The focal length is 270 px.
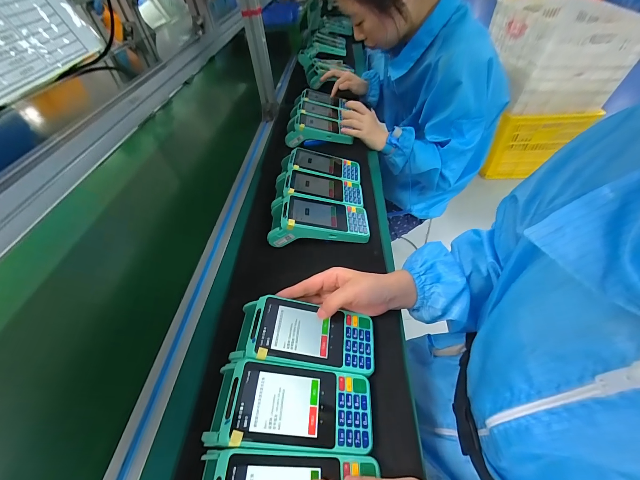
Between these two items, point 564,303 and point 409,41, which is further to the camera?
point 409,41

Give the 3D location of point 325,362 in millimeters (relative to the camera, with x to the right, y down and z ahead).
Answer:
(7, 139, 310)

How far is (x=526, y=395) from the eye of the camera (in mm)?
210

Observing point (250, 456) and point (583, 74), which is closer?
point (250, 456)

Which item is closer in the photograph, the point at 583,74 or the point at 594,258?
the point at 594,258

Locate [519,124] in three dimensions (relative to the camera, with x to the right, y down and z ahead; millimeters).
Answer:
(900, -520, 1231)

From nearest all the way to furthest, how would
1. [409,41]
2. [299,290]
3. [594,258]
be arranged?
[594,258]
[299,290]
[409,41]

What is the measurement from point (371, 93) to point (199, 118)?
3.166ft

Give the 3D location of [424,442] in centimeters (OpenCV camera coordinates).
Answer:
(14.2, 27.5, 37.1)

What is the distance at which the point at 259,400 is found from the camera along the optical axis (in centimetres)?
27.4

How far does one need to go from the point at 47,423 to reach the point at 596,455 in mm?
949

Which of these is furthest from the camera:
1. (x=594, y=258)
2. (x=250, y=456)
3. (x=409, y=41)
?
(x=409, y=41)

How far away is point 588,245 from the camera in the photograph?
16.5 cm

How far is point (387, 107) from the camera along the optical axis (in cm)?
82.2

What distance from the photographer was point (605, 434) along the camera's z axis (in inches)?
6.38

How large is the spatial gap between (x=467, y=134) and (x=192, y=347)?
2.238ft

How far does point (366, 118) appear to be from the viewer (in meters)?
0.61

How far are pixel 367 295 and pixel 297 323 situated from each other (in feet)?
0.30

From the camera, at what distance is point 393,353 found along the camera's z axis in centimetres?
35.2

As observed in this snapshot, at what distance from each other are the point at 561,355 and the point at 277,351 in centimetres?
24.8

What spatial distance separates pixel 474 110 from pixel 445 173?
141mm

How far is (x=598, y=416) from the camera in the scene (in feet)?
0.55

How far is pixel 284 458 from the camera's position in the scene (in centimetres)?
24.8
